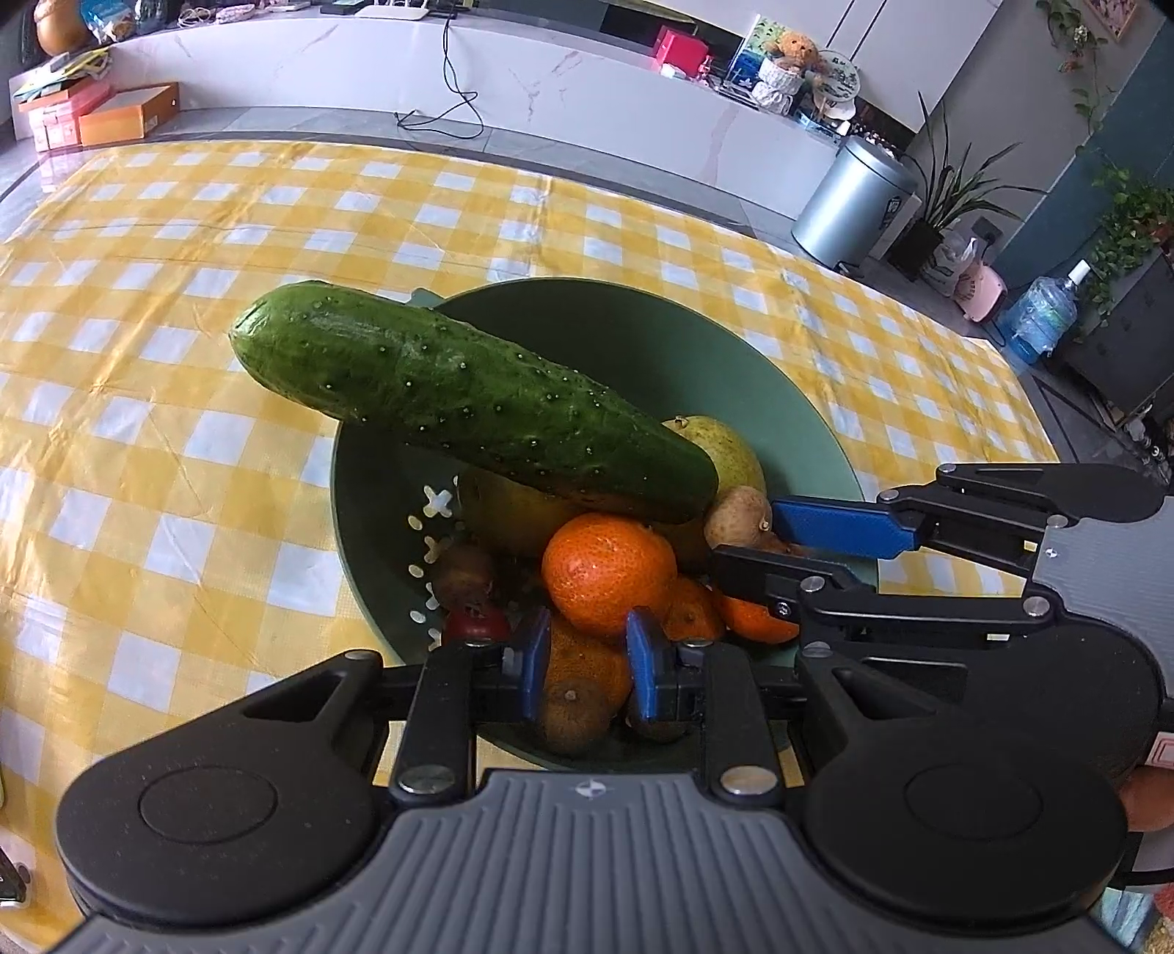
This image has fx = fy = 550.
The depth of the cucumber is 14.0 centimetres.
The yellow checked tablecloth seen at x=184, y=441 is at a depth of 20.9 centimetres.
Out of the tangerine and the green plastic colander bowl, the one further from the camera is the green plastic colander bowl.
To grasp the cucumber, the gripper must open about 3.6 centimetres.
